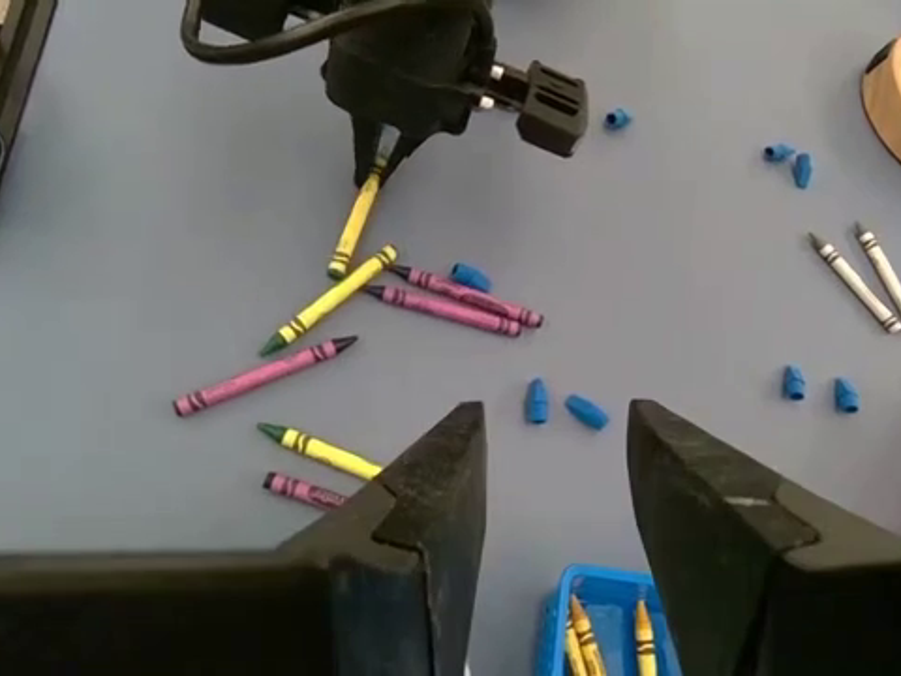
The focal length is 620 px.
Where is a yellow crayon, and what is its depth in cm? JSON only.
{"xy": [340, 291], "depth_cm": 32.5}
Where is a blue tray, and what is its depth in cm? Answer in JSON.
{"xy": [607, 588], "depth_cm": 28.2}
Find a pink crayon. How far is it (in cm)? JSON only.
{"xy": [207, 397], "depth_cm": 29.2}
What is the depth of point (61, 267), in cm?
29.9
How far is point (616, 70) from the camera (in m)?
0.446
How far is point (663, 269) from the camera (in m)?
0.396
